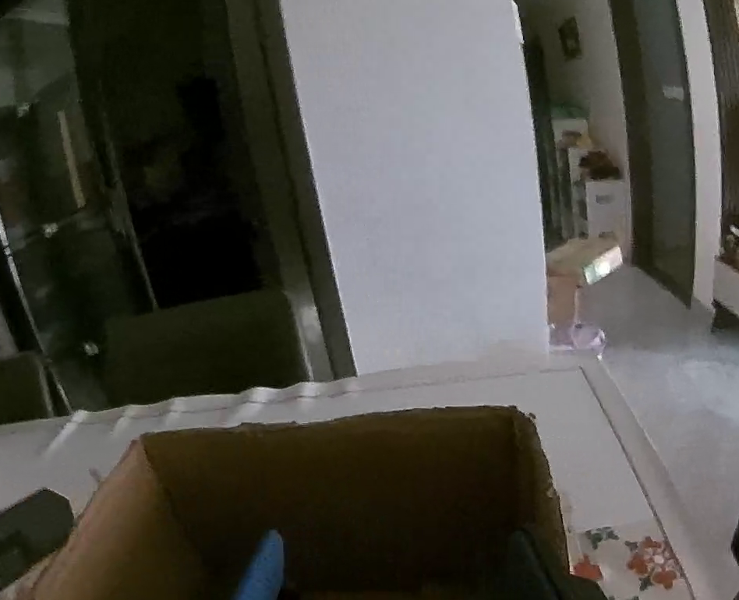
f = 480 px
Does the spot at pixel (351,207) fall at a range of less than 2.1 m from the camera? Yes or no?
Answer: Yes
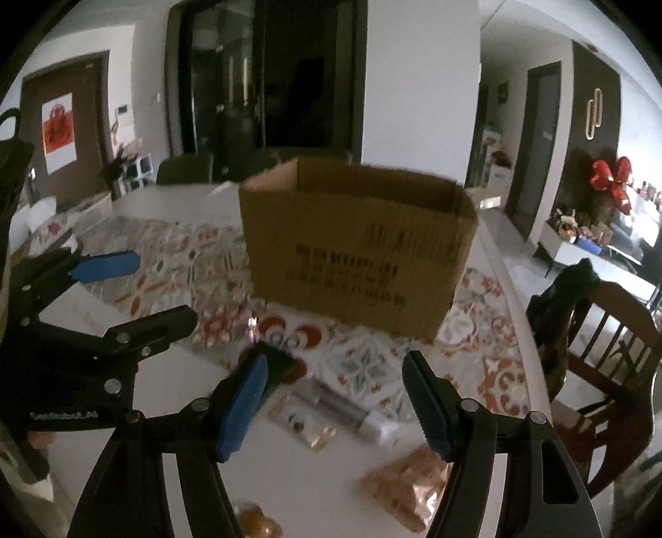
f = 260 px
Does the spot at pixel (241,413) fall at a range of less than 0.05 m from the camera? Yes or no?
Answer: No
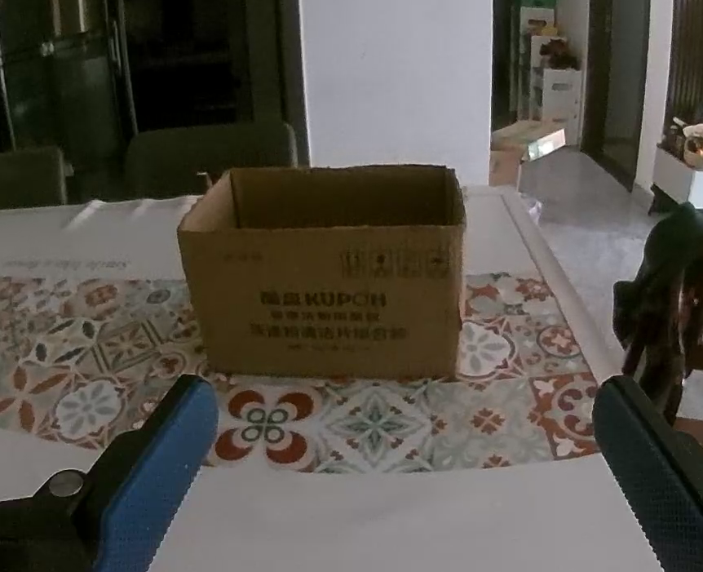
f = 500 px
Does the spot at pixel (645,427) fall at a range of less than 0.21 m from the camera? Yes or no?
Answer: Yes
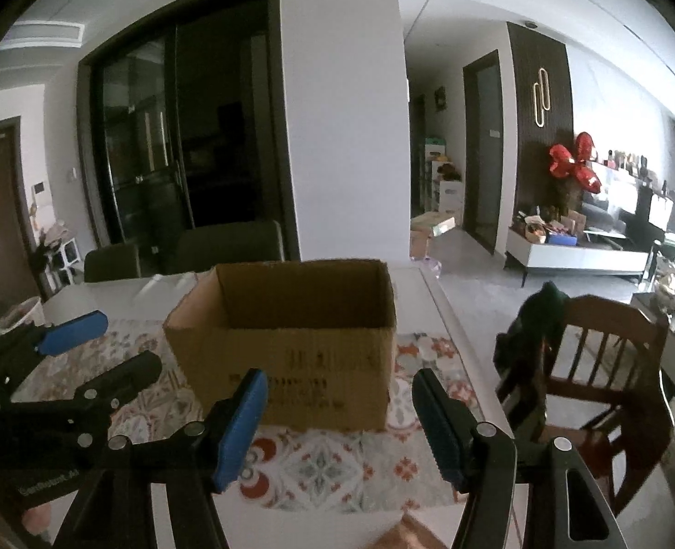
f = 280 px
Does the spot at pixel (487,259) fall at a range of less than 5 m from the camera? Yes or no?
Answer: Yes
